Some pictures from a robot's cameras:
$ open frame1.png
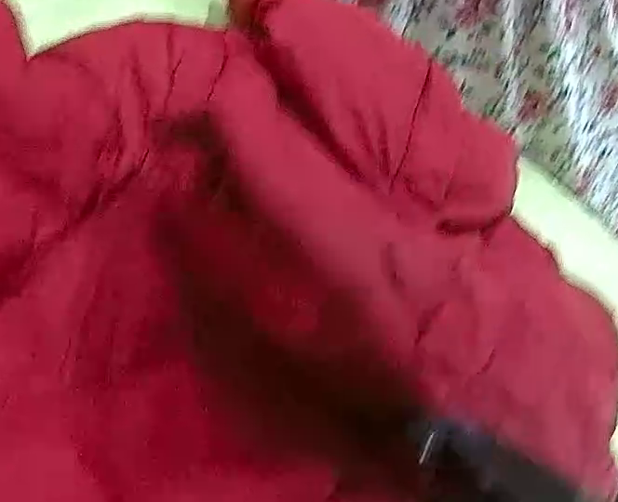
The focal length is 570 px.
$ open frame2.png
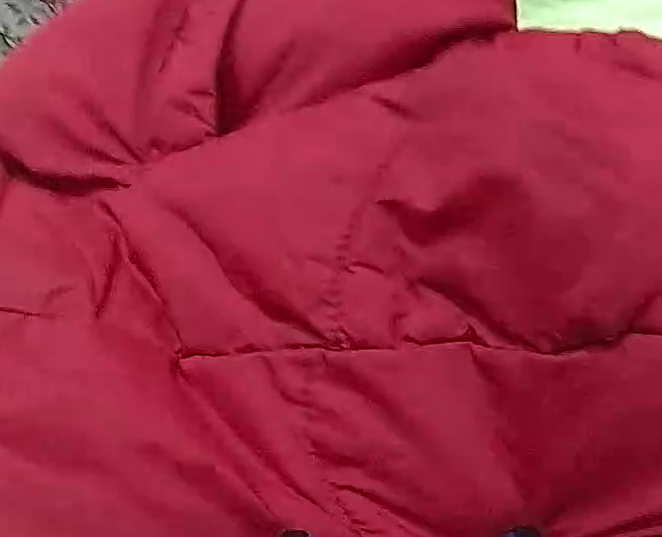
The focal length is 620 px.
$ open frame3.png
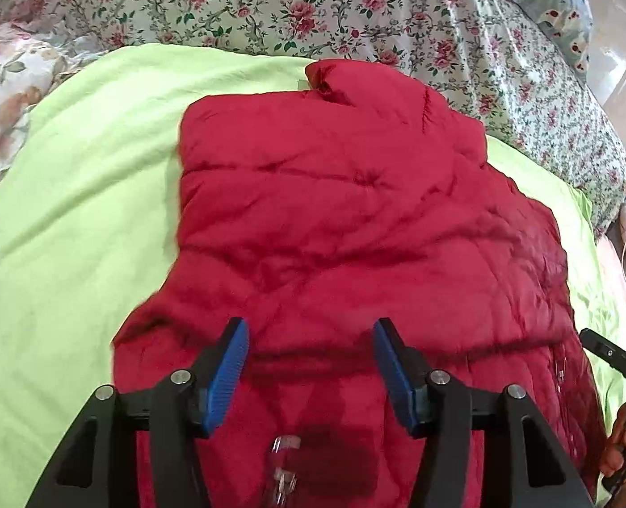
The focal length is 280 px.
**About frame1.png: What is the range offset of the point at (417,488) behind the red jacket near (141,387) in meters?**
0.033 m.

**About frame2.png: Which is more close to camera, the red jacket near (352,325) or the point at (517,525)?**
The point at (517,525).

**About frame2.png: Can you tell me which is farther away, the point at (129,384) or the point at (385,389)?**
The point at (129,384).

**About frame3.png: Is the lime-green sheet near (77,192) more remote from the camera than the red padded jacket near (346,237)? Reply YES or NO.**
YES.

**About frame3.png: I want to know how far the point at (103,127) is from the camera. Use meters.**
0.191 m.

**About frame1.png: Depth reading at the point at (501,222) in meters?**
0.448 m.

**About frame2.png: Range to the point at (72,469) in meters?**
0.124 m.

